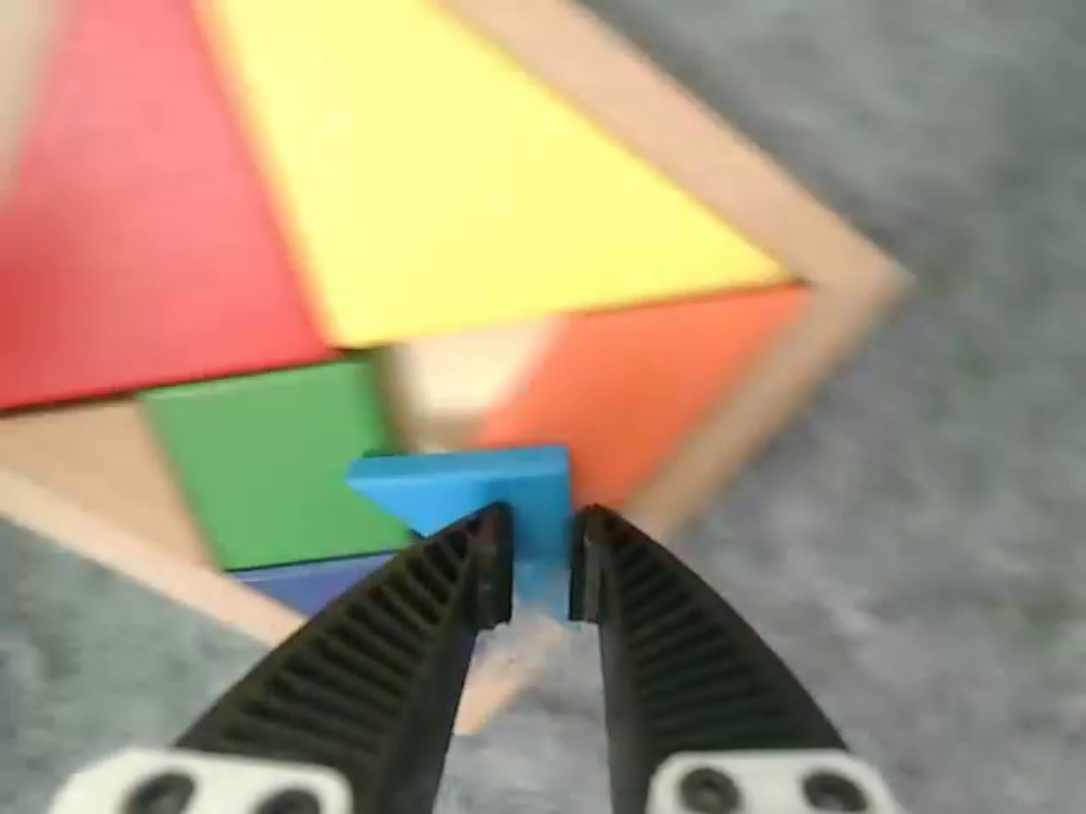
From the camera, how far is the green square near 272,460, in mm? 129 millimeters
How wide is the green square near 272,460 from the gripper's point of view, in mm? 36 millimeters
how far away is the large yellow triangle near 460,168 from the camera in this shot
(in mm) 107 millimeters
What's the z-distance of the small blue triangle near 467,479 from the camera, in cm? 12.6 centimeters
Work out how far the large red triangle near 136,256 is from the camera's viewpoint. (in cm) 11.4 centimeters
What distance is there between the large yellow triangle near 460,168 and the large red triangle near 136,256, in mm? 50 millimeters
